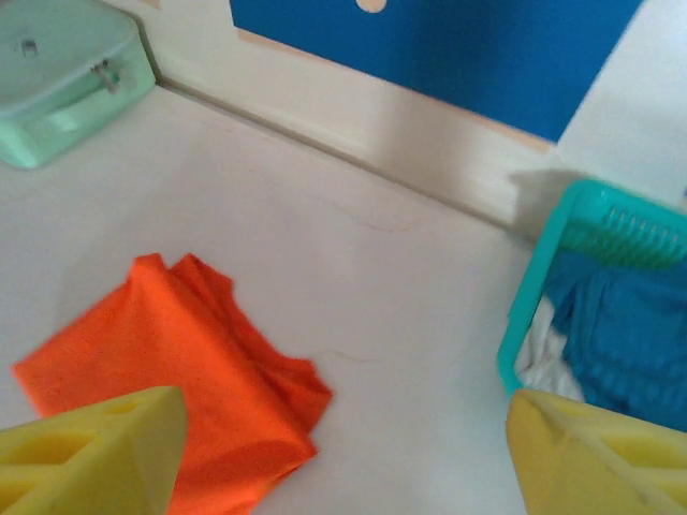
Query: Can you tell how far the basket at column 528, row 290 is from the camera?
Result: 36.9 cm
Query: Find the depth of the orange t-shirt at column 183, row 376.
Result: 41.2 cm
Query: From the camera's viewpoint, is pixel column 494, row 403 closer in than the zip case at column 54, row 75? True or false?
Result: true
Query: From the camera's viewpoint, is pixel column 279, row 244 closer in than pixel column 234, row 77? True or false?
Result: true
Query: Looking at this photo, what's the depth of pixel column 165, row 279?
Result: 43.0 cm
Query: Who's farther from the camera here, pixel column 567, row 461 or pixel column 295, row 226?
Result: pixel column 295, row 226
